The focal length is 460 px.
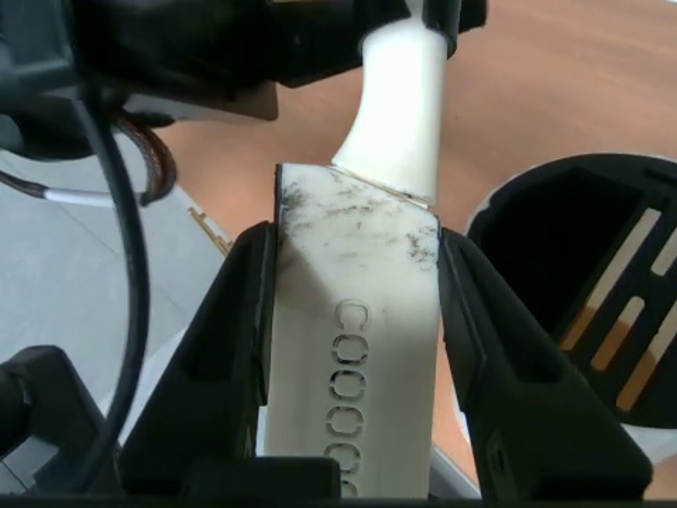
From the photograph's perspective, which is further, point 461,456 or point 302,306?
point 461,456

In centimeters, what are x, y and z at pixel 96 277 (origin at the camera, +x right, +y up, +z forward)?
(-59.6, -5.7, 110.6)

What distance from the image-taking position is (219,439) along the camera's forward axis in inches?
2.71

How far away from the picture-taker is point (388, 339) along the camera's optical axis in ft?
0.39

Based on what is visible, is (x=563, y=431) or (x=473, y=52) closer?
(x=563, y=431)

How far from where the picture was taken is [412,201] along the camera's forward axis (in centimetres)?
12.4

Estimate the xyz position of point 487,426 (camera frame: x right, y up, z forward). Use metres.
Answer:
(0.027, -0.032, 0.086)

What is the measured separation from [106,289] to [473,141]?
976mm

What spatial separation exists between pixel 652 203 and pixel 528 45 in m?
0.48

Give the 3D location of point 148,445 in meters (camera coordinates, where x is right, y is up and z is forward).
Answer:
(-0.028, -0.028, 0.067)

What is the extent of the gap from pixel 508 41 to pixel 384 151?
62.9 centimetres

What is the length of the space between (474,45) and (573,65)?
135 millimetres

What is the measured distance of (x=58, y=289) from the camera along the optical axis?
1.05 m

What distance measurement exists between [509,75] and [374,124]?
0.56 m

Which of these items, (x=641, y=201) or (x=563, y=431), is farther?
(x=641, y=201)

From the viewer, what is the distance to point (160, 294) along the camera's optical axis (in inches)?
49.97

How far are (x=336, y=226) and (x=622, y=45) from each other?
0.65 metres

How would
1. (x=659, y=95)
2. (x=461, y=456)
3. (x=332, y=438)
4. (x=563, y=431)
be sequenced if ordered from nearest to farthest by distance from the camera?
(x=563, y=431) < (x=332, y=438) < (x=461, y=456) < (x=659, y=95)

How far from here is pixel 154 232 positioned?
1.15m

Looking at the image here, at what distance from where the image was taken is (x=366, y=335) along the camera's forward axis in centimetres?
11.9

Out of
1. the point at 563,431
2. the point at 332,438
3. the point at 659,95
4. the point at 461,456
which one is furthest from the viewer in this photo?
the point at 659,95

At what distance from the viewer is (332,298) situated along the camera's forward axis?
119mm

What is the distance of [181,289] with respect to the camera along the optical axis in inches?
51.31
